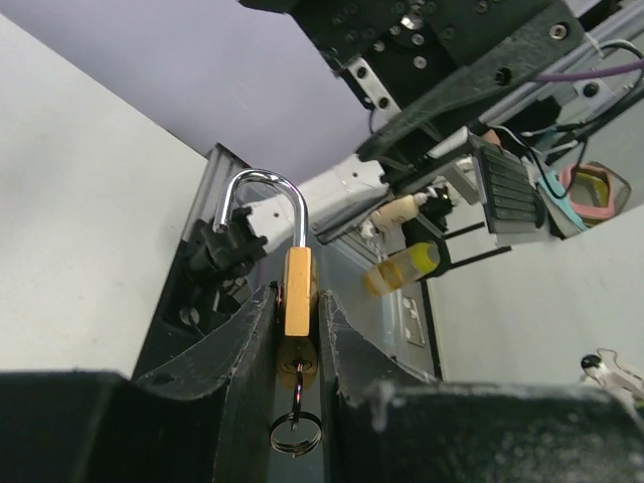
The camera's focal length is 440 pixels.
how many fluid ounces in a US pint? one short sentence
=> There are 16 US fluid ounces in a US pint.
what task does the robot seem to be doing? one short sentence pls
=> It seems to be picking up or moving a padlock with a key in it.
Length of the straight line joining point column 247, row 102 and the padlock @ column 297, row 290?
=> 74.0 cm
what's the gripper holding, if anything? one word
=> Padlock
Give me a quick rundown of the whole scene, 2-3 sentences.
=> A wrist camera view, tilted well off level, shows dark gripper fingers around a brass-colored padlock with an open shackle and a key ring hanging below. Behind it are a pale surface and other robot hardware with black bolted parts, white sections and cables. A yellow bottle-like container and some other colorful items sit off to the right.
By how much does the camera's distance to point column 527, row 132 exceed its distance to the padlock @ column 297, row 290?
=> 66.2 cm
